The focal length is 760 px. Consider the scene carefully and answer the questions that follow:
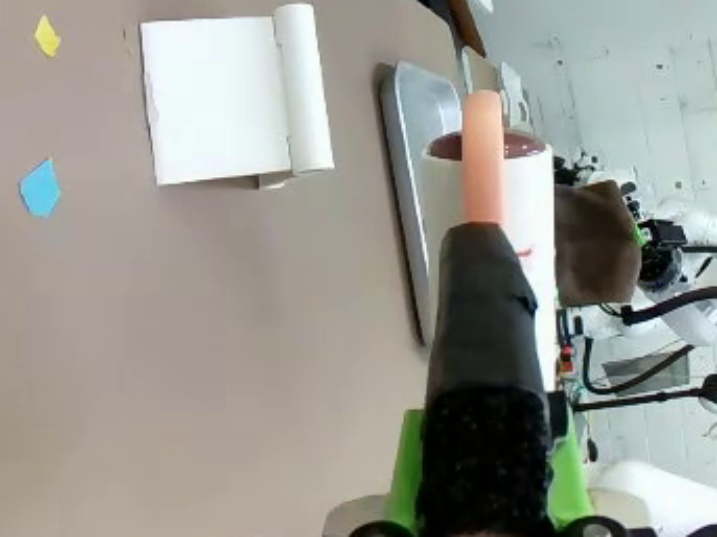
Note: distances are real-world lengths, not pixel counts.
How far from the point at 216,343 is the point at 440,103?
0.700 meters

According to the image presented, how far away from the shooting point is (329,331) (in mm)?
661

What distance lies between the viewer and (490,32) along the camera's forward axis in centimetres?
427.3

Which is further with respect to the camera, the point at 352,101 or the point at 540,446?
the point at 352,101

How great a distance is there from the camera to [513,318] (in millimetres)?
132

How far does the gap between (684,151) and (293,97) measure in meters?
3.928

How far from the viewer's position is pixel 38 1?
1.190ft

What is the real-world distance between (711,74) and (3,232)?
419.2 centimetres

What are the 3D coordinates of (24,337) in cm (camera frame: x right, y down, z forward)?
(-16.0, 3.5, 34.0)

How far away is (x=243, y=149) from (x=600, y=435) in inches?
158.16

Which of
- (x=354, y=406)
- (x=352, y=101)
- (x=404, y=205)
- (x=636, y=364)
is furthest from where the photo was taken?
(x=636, y=364)

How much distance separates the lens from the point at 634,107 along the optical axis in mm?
3984

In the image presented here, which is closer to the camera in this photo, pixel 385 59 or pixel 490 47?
pixel 385 59

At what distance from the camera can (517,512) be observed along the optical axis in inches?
4.06

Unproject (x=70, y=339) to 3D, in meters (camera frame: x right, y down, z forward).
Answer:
(-0.147, 0.038, 0.370)

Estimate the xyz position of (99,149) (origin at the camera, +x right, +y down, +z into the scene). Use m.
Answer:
(-0.145, -0.064, 0.406)

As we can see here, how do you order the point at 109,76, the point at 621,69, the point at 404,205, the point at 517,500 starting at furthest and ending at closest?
1. the point at 621,69
2. the point at 404,205
3. the point at 109,76
4. the point at 517,500

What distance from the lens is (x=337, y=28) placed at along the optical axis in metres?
0.758

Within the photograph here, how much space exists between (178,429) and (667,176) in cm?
398.2

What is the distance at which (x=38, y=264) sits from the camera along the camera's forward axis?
0.354m

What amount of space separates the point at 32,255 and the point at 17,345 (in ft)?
0.149

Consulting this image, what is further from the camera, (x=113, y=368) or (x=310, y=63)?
(x=310, y=63)

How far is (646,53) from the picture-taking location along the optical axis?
12.912 ft
